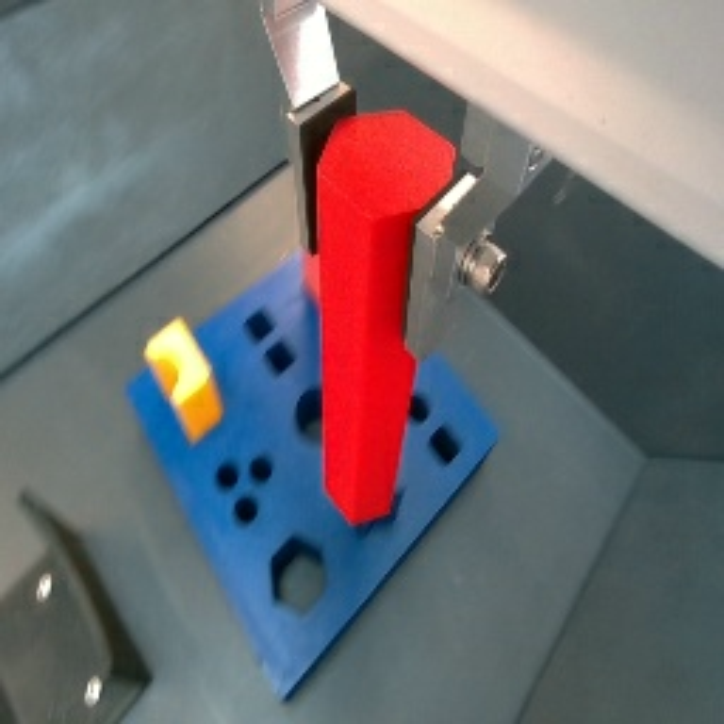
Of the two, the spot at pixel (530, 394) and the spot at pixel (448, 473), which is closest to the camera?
The spot at pixel (448, 473)
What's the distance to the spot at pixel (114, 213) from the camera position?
Approximately 462 millimeters
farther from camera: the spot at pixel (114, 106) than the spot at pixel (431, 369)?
Yes
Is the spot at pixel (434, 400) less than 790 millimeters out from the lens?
Yes
